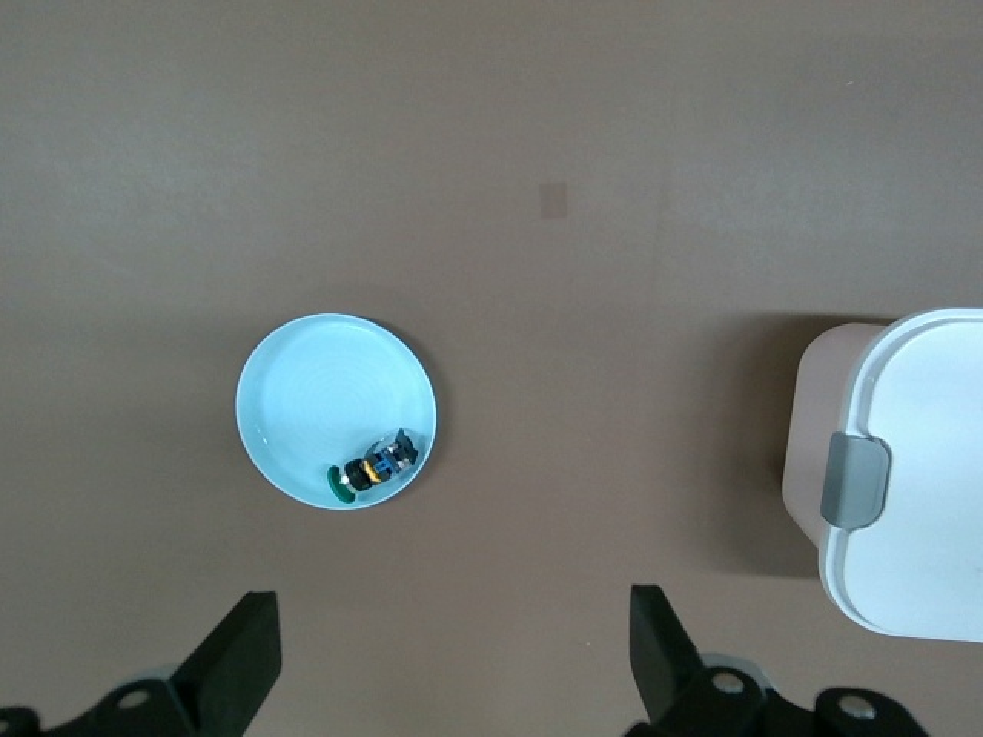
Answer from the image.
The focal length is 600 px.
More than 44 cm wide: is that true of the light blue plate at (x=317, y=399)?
no
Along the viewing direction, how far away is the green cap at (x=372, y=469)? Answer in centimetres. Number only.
52.5
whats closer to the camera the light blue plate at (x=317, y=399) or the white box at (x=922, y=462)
white box
